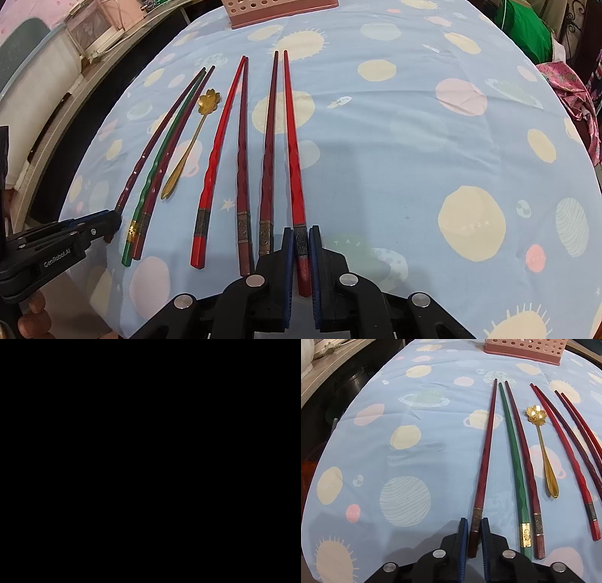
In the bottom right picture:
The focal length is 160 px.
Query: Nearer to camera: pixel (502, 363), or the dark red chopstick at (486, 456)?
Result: dark red chopstick at (486, 456)
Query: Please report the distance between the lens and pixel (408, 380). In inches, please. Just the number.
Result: 9.4
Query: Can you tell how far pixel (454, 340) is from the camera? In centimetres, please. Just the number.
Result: 35.4
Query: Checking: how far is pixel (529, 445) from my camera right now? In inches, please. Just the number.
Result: 6.2
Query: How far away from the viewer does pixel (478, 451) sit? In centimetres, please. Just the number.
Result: 15.7
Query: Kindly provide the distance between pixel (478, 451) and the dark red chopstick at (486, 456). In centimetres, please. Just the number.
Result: 1.0
